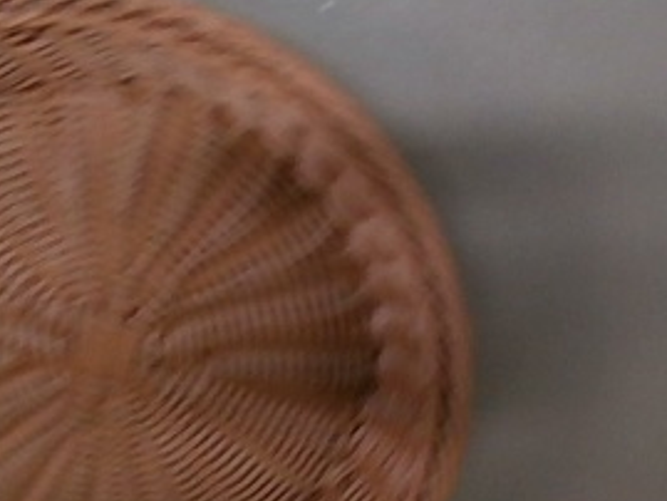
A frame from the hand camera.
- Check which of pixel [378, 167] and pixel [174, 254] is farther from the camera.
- Pixel [174, 254]
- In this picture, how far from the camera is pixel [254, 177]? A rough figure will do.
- Around 39 cm
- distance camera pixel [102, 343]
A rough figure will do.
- Around 41 cm
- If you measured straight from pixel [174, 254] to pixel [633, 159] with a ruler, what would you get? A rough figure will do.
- Around 19 cm
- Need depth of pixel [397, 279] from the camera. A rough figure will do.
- Around 36 cm
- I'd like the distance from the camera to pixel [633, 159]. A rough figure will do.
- Around 39 cm
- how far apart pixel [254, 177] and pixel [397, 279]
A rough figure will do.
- Around 7 cm
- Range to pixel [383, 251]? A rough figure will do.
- Around 36 cm
